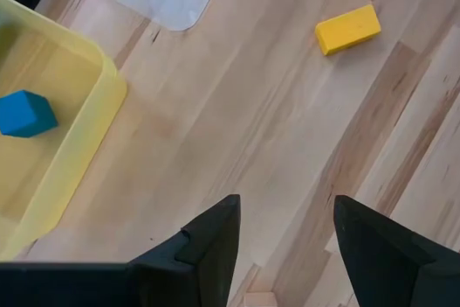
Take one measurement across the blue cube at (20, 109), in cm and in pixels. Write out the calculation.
Real span ≈ 3.9 cm
Edges: (14, 92), (31, 135)
Span in the image = √((31 - 14)² + (135 - 92)²) = 46 px
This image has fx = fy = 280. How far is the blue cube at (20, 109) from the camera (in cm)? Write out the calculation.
Depth = focal length × real span / span in the image = 280 × 3.9 / 46 = 23.7 cm
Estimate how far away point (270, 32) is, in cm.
28.3
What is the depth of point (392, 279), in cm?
7.0
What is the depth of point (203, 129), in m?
0.277
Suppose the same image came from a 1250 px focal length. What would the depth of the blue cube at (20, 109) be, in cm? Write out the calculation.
Depth = focal length × real span / span in the image = 1250 × 3.9 / 46 = 106.0 cm
